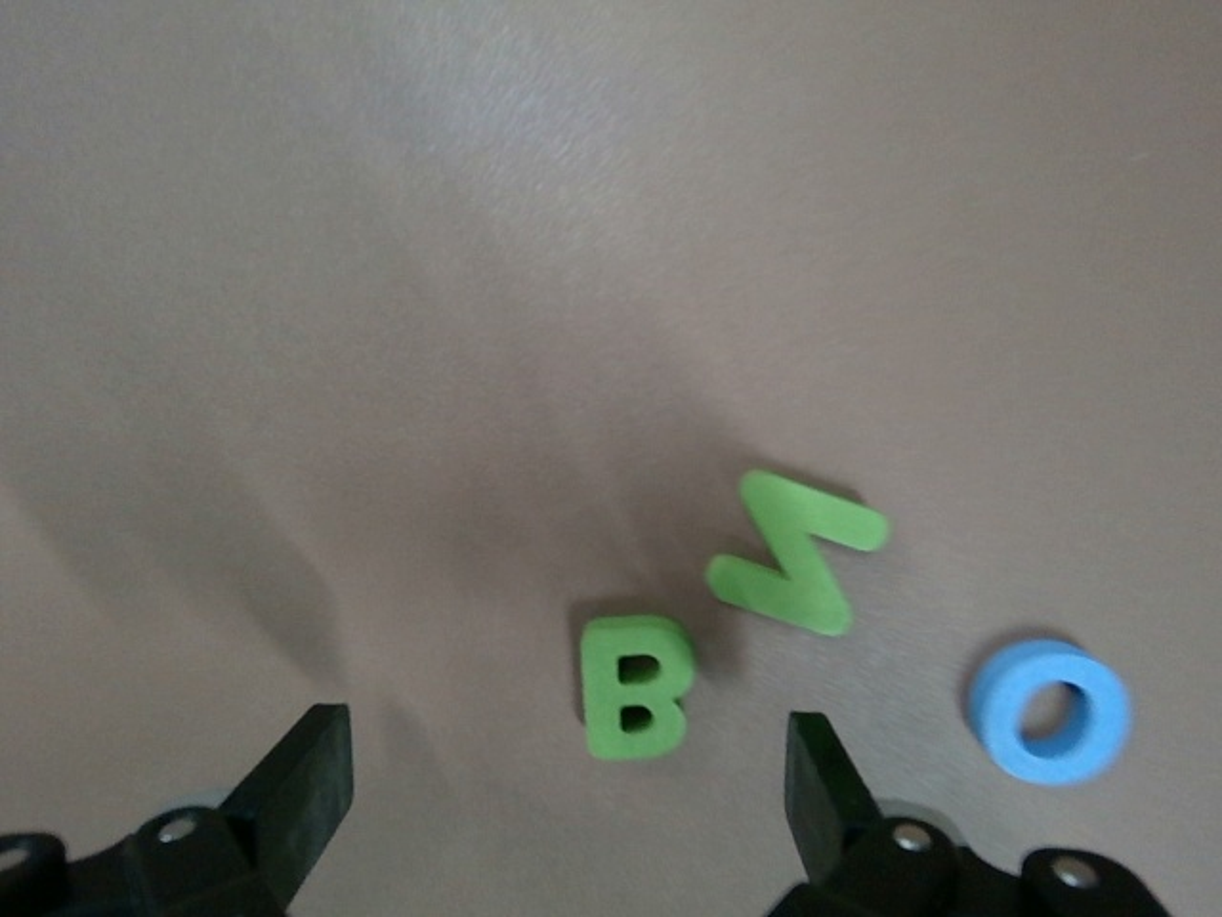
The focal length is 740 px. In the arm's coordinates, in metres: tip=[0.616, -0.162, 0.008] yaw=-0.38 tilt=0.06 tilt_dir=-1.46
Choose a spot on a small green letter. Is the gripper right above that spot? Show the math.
Small green letter: pixel (638, 660)
Spot straight below the gripper: (571, 728)
Offset right in the picture ~ 0.016 m
Offset up in the picture ~ 0.017 m
Picture right, in the arm's axes = (cos(yaw), sin(yaw)) = (cos(-0.38), sin(-0.38)) = (0.929, -0.371)
Picture up, in the arm's axes = (-sin(yaw), cos(yaw)) = (0.371, 0.929)
Move = offset right * picture right + offset up * picture up = 0.016 * (0.929, -0.371) + 0.017 * (0.371, 0.929) = (0.021, 0.010) m
Target = tip + move = (0.616, -0.162) + (0.021, 0.010) = (0.637, -0.152) m
Distance to move = sqrt(0.021**2 + 0.010**2) = 0.023 m
Lined up (within 0.02 m)? 0.023 >= 0.02, so no
